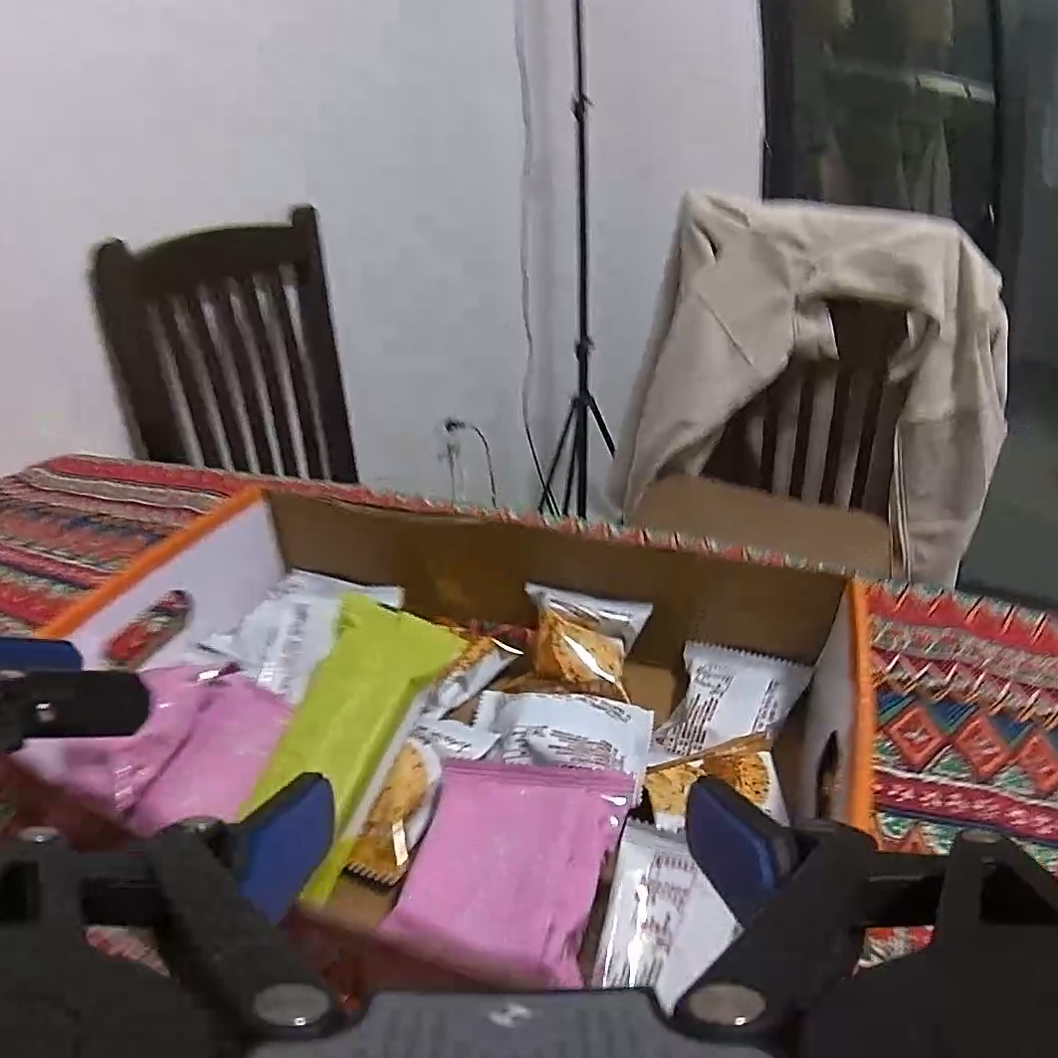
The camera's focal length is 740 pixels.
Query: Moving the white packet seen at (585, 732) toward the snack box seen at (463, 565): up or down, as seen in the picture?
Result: Up
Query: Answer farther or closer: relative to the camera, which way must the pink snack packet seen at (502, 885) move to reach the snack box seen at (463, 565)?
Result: Farther
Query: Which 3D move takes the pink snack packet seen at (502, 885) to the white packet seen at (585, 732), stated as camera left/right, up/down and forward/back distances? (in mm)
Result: Right 32mm, up 42mm, forward 55mm
